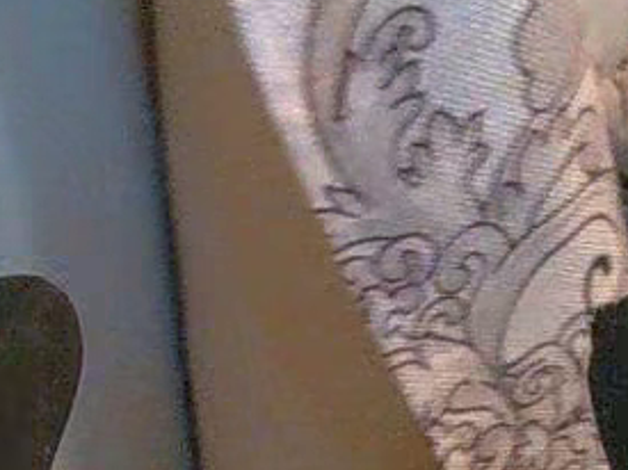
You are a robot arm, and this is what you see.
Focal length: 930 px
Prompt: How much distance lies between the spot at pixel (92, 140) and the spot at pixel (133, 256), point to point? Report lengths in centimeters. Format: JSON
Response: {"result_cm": 6.0}

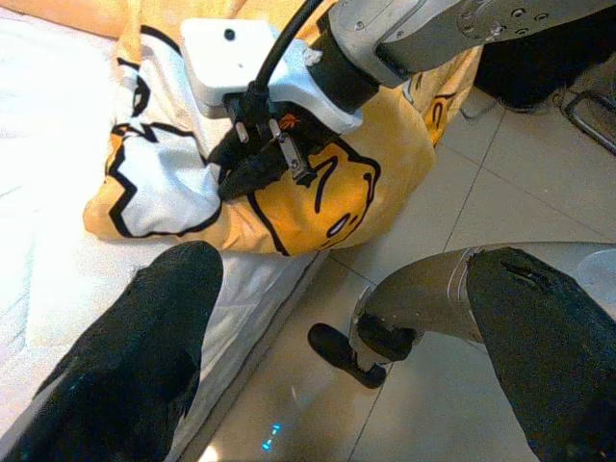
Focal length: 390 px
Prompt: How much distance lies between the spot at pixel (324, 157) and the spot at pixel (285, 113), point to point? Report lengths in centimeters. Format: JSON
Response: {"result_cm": 11.3}

